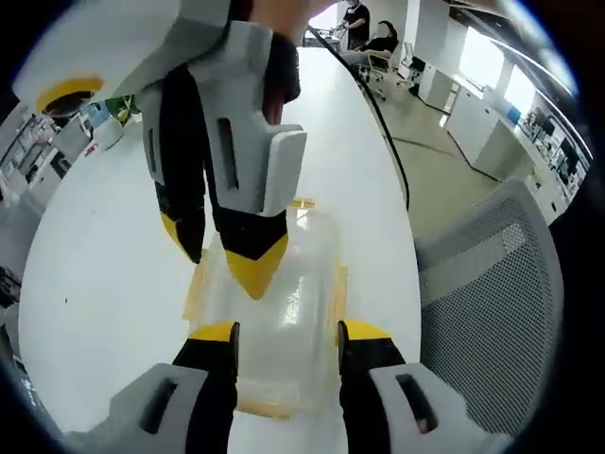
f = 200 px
| the spot at pixel [384, 347] depth estimate (centimeters) | 7.0 |
| the spot at pixel [422, 113] depth estimate (centimeters) | 209.0 |
| the spot at pixel [253, 377] depth estimate (centimeters) | 16.3 |
| the spot at pixel [434, 108] depth estimate (centimeters) | 225.9 |
| the spot at pixel [440, 229] depth estimate (centimeters) | 21.0 |
| the spot at pixel [299, 318] depth estimate (centimeters) | 19.8 |
| the spot at pixel [392, 78] distance from viewpoint (centimeters) | 284.5 |
| range the spot at pixel [422, 113] to the spot at pixel [392, 78] (centimeters) | 159.9 |
